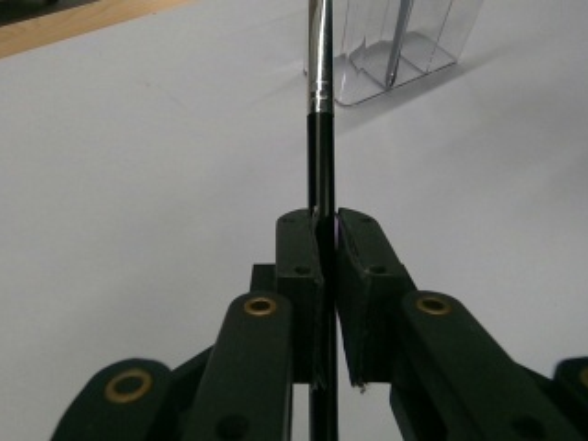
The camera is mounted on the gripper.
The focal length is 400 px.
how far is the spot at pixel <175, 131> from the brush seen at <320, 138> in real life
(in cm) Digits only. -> 21.0
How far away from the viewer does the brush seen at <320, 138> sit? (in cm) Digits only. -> 9.3
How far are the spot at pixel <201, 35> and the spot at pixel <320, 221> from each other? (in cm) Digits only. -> 31.7
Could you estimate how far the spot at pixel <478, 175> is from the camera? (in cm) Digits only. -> 26.7
